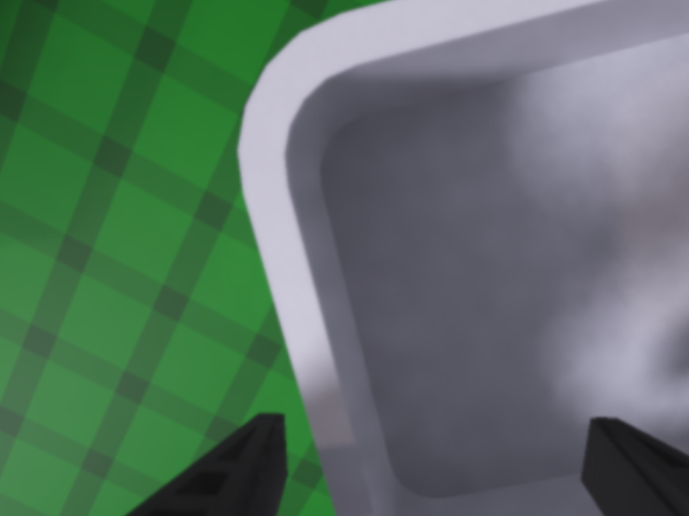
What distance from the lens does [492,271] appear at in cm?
10.7

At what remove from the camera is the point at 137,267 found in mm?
117

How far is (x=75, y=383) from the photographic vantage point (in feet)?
0.40

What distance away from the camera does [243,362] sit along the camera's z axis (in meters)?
0.12

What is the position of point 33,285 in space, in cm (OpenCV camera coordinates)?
(-8.1, 0.8, 12.0)

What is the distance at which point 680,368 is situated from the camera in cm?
10.7

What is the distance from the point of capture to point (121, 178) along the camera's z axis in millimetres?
114

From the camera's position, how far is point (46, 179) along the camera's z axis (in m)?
0.12

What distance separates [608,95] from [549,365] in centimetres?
6.5

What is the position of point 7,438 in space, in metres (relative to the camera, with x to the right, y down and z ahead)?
(-0.096, 0.052, 0.127)

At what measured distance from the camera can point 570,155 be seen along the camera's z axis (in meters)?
0.10
